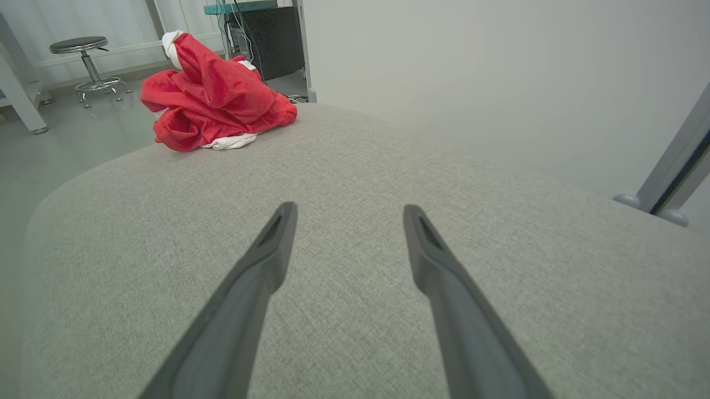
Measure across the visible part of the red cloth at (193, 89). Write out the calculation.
Real size ≈ 17.0 cm
Opposite edges: (143, 103), (258, 73)
Size in the image = √((258 - 143)² + (103 - 73)²) = 119 px
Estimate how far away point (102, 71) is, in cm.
200.2
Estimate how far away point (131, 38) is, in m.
2.084
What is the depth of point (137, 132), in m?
1.295
